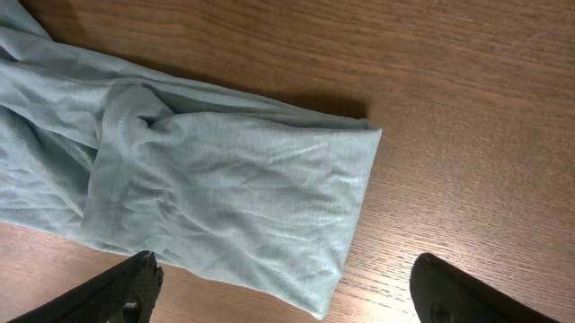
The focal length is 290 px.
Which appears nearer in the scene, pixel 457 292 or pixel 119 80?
pixel 457 292

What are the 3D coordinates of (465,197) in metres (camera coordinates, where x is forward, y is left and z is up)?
(0.202, -0.126, -0.026)

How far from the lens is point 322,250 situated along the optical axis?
206 mm

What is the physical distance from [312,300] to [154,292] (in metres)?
0.155

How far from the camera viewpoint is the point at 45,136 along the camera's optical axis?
0.216 m

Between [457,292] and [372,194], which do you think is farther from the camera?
[372,194]

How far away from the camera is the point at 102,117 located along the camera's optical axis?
19.5 cm

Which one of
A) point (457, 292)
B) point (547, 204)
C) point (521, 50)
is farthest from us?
point (547, 204)

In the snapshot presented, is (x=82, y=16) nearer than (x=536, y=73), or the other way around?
(x=536, y=73)

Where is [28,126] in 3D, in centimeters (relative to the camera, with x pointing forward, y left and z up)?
(21.4, 19.0, 2.6)

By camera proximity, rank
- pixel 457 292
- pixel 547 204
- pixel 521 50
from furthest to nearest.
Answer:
pixel 547 204
pixel 521 50
pixel 457 292

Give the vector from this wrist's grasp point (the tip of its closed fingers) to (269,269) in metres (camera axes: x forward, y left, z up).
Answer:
(0.122, 0.011, -0.046)

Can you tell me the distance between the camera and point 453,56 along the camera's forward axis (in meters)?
0.177

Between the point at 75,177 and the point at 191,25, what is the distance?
5.62 inches

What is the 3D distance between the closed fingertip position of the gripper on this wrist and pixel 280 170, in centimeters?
10.0

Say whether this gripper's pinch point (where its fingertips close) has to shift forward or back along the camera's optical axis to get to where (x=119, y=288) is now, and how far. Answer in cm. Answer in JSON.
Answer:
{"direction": "back", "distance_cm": 2.2}

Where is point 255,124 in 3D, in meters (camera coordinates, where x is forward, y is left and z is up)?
(0.182, 0.018, 0.023)

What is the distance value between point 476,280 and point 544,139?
0.168 meters

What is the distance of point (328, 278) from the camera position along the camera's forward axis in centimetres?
21.3

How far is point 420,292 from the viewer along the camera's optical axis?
90 mm

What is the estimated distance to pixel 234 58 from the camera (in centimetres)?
19.4

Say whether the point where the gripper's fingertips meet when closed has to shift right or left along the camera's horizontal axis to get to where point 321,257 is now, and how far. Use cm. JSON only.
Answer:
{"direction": "right", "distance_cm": 2.6}

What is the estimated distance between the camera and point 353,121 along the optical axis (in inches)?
7.35

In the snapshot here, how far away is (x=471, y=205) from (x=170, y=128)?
0.696ft

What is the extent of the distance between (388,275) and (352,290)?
0.103 feet

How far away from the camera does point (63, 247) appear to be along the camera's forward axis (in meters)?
0.264
